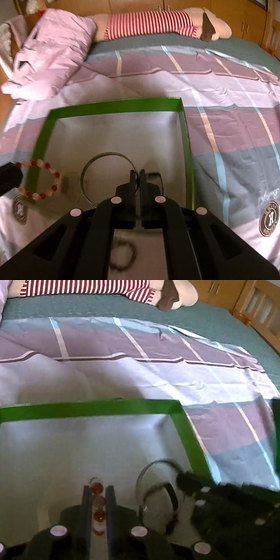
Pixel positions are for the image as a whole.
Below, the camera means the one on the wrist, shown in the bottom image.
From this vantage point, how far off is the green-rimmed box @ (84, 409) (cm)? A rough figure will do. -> Approx. 28 centimeters.
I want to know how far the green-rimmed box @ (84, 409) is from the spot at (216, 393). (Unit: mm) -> Approx. 370 millimeters.
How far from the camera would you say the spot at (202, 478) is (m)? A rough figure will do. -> Approx. 0.19 meters.
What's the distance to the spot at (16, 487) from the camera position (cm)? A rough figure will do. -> Approx. 23 centimeters.
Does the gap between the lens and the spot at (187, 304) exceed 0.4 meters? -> Yep.
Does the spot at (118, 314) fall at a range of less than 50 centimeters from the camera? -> Nope.
